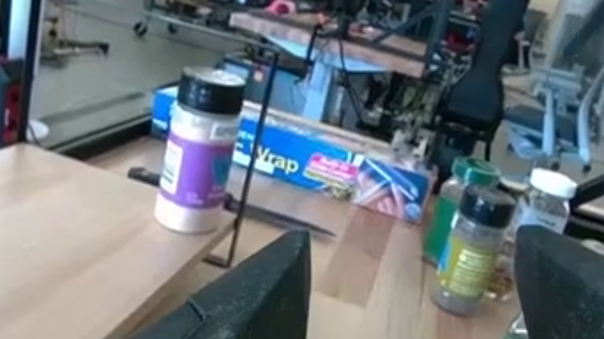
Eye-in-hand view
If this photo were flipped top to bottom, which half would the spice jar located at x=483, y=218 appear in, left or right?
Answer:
right
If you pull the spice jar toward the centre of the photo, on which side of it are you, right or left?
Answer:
left
